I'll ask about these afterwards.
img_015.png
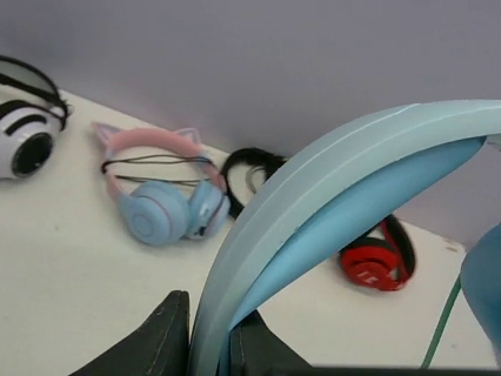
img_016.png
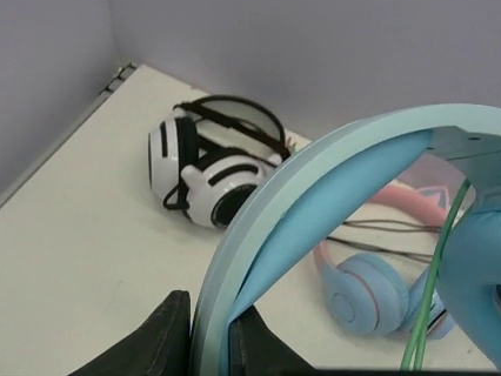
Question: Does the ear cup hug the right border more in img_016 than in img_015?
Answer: yes

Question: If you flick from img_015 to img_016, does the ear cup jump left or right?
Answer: right

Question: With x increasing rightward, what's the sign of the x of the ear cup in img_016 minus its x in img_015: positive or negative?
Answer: positive

